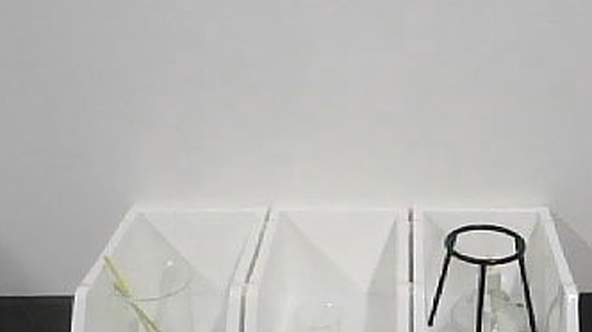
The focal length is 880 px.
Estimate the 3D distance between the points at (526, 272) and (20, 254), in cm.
58.6
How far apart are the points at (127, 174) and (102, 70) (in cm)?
11.7
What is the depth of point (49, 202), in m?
0.991
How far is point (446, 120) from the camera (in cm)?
95.2
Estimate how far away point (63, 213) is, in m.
0.997
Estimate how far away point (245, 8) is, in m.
0.898
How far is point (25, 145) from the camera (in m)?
0.968
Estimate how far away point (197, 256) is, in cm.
99.5
